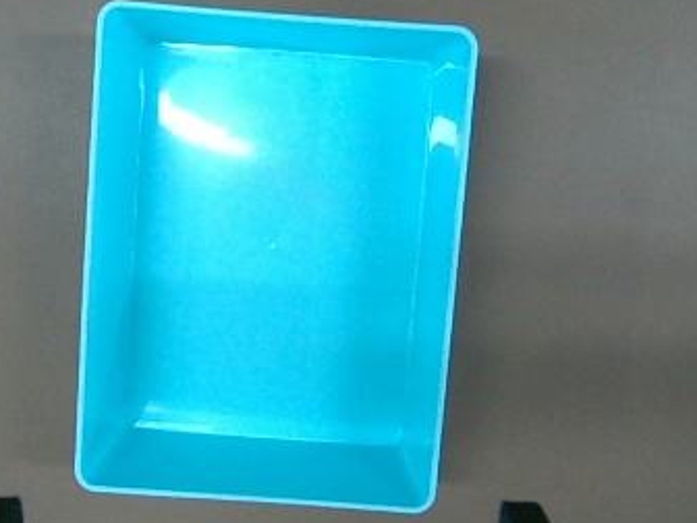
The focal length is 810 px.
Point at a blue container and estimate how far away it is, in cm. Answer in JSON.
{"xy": [279, 167], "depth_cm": 61.4}
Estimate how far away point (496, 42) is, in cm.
60.6
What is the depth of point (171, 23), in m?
0.537
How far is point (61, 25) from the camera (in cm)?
60.0
